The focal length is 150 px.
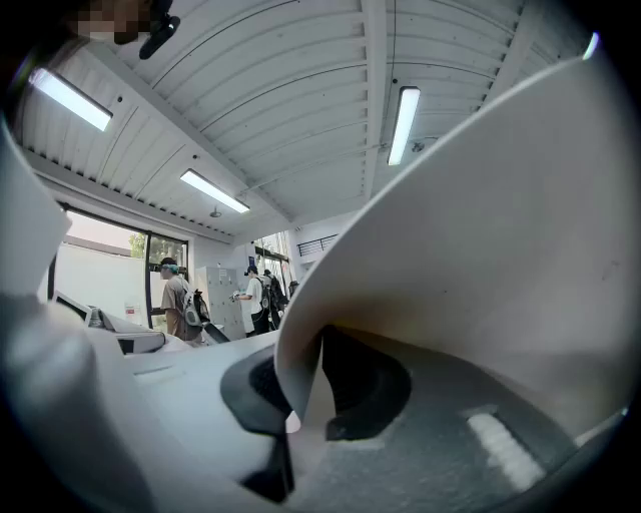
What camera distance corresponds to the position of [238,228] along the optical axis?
3.533 m

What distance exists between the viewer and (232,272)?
10.315 feet

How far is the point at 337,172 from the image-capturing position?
2408 millimetres

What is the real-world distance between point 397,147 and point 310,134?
109.0cm

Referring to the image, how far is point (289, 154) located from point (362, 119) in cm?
103.7

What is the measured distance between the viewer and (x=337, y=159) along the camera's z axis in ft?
6.920

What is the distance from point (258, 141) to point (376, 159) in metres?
1.619

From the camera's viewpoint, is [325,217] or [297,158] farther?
[325,217]

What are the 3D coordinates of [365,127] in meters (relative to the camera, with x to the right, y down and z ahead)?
(0.550, -1.591, 1.589)

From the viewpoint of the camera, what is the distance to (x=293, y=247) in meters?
4.972

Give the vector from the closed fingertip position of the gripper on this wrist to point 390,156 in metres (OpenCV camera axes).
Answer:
(0.920, -1.325, 1.635)

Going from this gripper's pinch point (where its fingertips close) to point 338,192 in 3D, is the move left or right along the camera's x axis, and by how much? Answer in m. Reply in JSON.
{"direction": "right", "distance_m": 0.332}

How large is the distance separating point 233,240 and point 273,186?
7.563ft

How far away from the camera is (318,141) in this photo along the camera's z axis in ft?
5.639

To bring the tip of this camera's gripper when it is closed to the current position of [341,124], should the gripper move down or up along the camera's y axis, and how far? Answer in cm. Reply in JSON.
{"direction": "up", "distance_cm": 158.9}

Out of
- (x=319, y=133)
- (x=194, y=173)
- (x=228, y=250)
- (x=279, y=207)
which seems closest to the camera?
(x=194, y=173)

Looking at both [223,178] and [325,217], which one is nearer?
[223,178]

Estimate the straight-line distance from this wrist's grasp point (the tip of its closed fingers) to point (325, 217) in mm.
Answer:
3514

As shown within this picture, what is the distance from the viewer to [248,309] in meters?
3.167

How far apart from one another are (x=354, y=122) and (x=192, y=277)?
3.864 meters

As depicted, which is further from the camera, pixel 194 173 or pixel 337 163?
pixel 337 163

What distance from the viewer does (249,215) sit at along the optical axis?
310.0cm

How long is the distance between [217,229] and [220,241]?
1.165ft

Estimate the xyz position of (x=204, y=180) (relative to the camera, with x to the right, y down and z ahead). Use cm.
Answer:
(-137.7, -82.3, 141.0)

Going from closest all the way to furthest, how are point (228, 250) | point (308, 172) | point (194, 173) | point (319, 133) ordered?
point (194, 173), point (319, 133), point (308, 172), point (228, 250)

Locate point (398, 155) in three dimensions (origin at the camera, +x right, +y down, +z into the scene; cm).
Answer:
(102.2, -128.6, 171.3)

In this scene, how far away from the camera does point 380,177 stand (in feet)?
8.922
